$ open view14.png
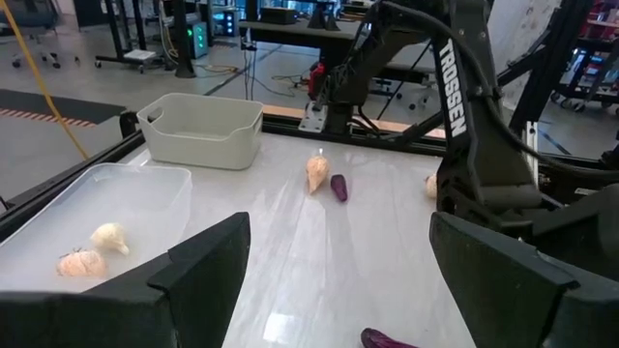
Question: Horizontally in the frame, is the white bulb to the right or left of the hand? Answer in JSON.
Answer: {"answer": "left"}

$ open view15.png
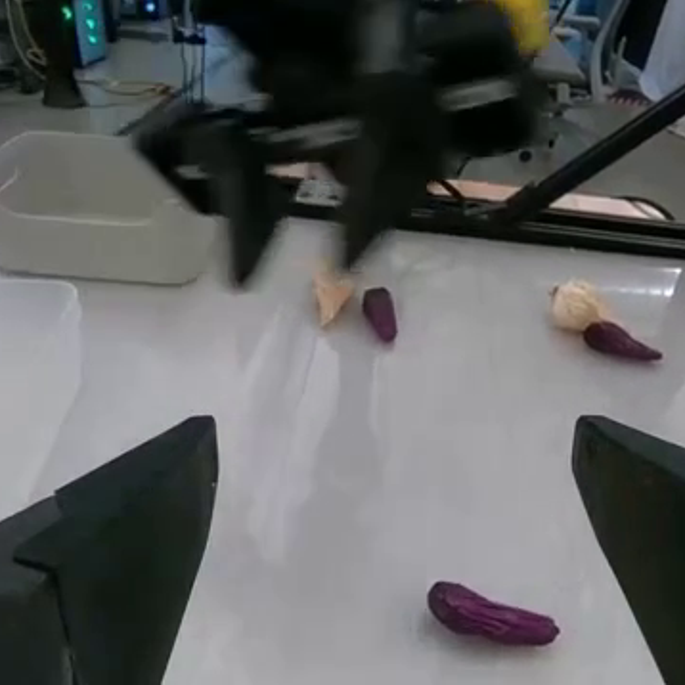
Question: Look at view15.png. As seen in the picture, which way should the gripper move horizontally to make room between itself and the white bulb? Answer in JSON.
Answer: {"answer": "left"}

